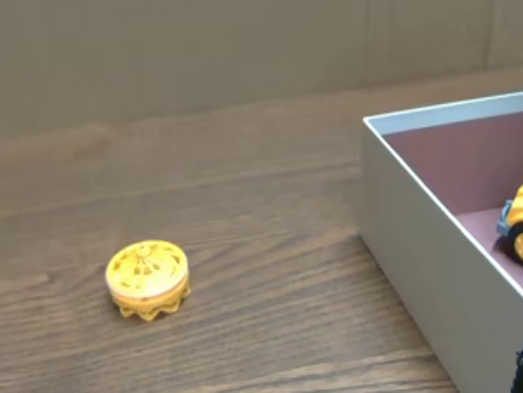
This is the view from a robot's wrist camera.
object width the yellow round toy at (148, 268) (cm): 5
the yellow round toy at (148, 268) camera range (cm): 35
